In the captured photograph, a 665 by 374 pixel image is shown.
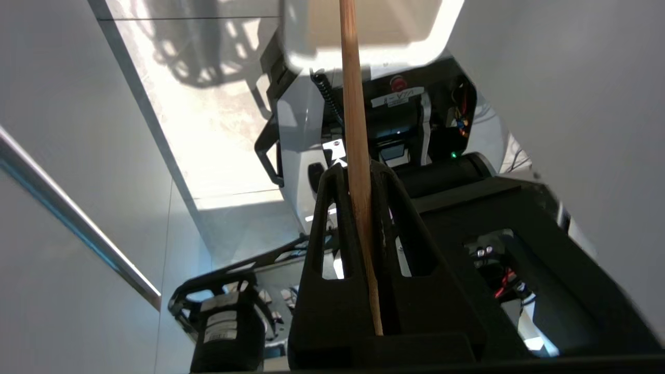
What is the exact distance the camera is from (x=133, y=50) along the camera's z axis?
2.328 ft

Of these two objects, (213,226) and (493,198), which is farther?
(213,226)

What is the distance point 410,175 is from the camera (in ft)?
1.722

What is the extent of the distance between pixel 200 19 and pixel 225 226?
0.797 m

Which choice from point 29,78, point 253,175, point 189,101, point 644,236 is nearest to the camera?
point 644,236

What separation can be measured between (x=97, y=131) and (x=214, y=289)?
12.65 inches

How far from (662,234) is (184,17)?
0.795 metres

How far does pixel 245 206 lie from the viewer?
1.230 meters

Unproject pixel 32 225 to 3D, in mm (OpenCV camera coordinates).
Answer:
(-320, 37, 358)

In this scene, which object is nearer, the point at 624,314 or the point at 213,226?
the point at 624,314

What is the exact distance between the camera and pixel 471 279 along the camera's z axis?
342mm

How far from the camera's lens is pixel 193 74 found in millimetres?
781

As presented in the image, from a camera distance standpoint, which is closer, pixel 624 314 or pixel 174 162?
pixel 624 314

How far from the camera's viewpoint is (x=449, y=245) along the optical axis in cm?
38.6

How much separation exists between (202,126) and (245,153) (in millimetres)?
156

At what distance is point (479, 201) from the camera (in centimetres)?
42.8

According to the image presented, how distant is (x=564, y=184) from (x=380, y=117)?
589 mm

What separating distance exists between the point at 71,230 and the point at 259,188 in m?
0.751

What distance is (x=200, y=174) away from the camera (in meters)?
1.042

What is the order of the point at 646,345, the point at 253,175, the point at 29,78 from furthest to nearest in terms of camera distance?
1. the point at 253,175
2. the point at 29,78
3. the point at 646,345

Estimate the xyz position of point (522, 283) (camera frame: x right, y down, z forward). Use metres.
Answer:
(0.268, 0.129, 0.468)

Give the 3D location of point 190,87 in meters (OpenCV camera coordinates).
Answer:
(-0.338, -0.249, 0.802)

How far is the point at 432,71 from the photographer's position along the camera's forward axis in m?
0.598
